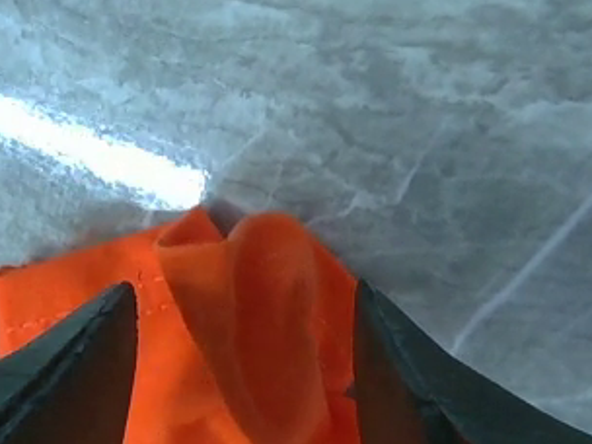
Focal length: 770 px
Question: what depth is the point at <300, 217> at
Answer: about 17 centimeters

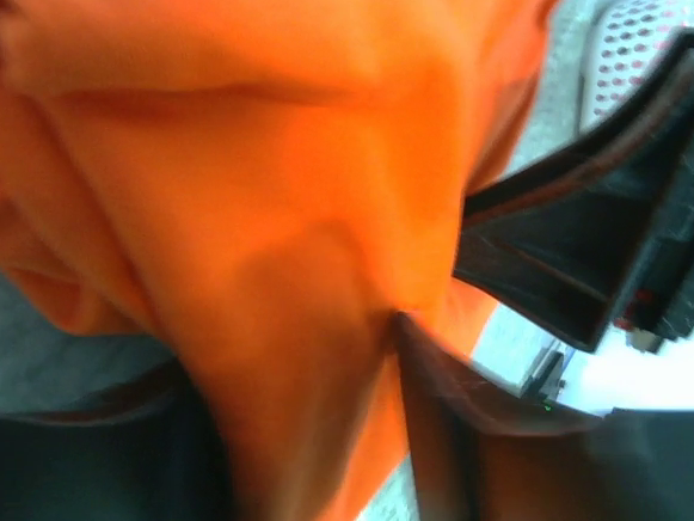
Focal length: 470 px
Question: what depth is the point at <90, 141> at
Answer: about 8 centimeters

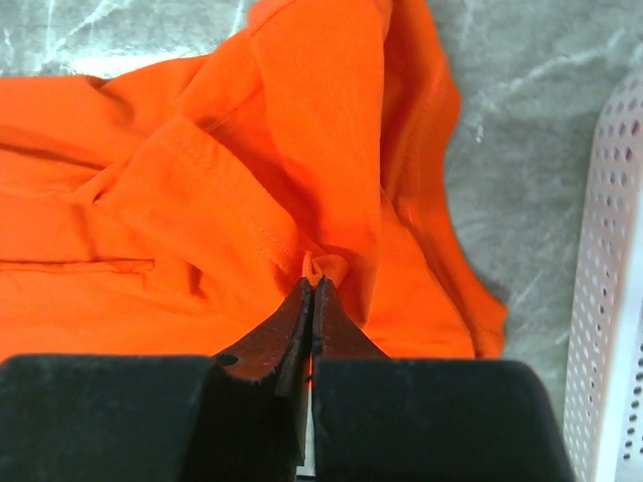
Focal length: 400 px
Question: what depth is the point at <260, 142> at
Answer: about 22 centimeters

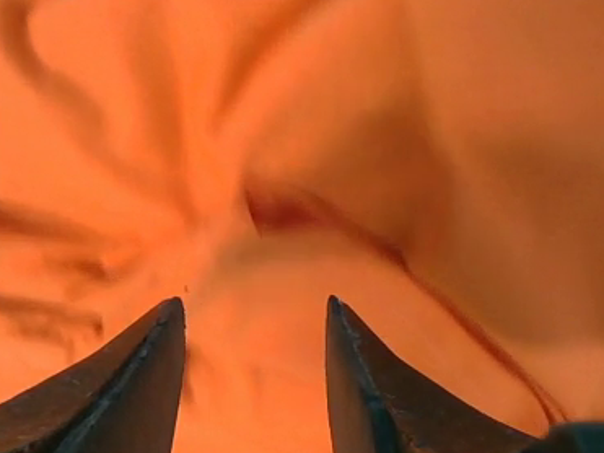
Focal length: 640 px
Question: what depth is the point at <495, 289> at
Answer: about 19 centimeters

